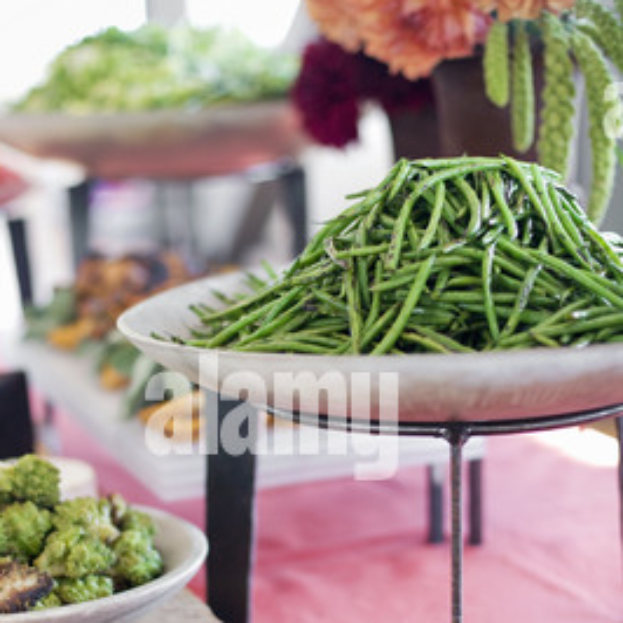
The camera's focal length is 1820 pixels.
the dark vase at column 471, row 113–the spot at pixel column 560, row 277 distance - 0.40m
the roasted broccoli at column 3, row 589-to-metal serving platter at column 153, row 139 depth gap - 1.00m
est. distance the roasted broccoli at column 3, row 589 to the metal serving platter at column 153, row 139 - 1.11m
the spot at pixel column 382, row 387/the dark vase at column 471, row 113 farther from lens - The dark vase at column 471, row 113
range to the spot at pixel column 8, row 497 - 1.33m
